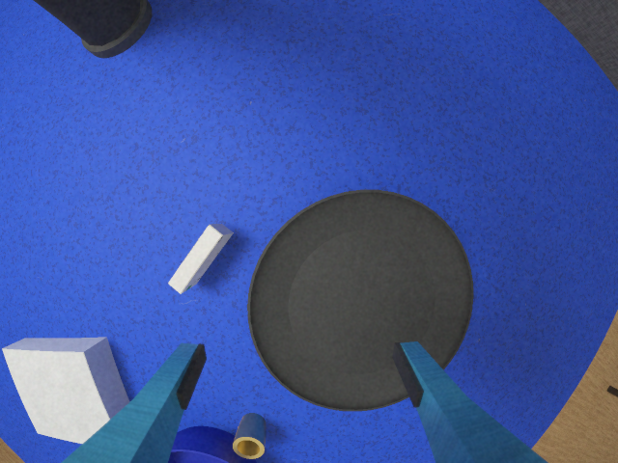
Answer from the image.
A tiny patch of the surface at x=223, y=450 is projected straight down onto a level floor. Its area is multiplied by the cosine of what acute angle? approximately 86 degrees
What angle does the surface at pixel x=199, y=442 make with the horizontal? approximately 86 degrees
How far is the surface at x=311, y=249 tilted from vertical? approximately 80 degrees
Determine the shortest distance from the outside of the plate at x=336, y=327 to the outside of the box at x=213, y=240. approximately 1.3 in
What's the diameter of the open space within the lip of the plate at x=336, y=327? approximately 8.2 in
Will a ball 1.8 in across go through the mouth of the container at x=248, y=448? no
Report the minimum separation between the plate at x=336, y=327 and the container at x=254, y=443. approximately 2.0 in
